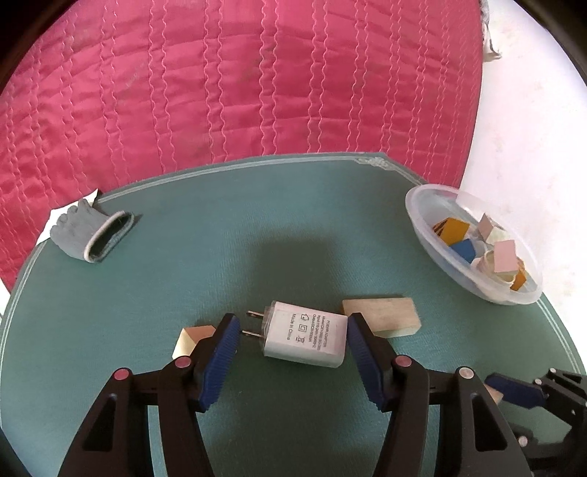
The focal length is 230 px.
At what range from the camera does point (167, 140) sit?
0.323 m

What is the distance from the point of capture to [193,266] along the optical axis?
196 millimetres

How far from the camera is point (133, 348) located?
0.131m

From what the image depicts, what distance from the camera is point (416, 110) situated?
17.44 inches

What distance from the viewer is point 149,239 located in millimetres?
222

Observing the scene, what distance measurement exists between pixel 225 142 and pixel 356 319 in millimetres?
397

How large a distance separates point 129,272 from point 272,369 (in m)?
0.172

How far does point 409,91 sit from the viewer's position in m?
0.401

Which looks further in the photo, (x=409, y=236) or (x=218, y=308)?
(x=409, y=236)

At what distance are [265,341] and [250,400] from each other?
4.7 cm

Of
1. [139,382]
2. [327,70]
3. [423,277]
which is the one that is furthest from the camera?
[327,70]

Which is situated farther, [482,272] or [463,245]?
[463,245]

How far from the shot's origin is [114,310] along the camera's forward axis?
15.1 centimetres

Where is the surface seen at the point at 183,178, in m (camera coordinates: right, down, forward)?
(-0.190, -0.137, 0.336)

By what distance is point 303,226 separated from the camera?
0.806ft

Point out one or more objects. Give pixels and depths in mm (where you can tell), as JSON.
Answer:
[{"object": "grey knitted glove", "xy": [92, 235]}, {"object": "glossy white plastic charger", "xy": [303, 338], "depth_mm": 112}, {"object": "matt green woven-textured mat", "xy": [257, 228], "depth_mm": 241}]

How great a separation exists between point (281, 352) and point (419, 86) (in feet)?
2.160

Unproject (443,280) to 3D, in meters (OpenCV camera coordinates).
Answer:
(0.152, 0.023, 0.194)
